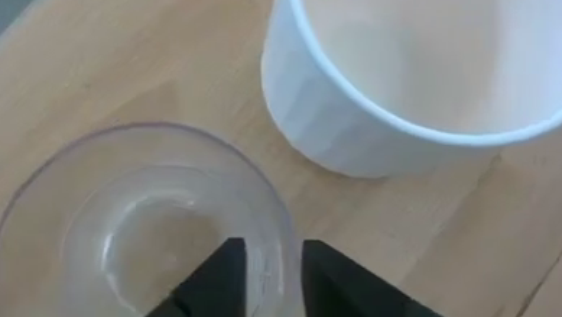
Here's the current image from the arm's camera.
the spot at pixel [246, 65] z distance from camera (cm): 20.2
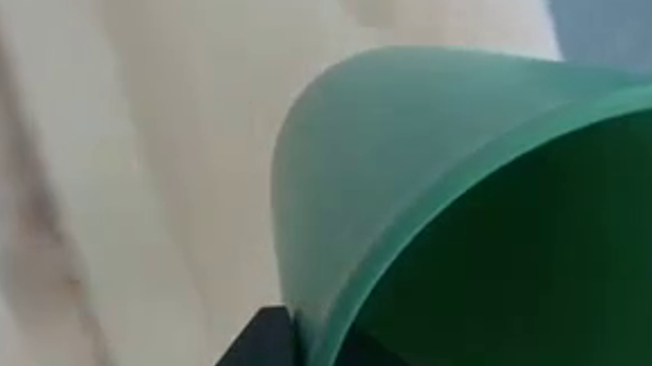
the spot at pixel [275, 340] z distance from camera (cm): 9.1
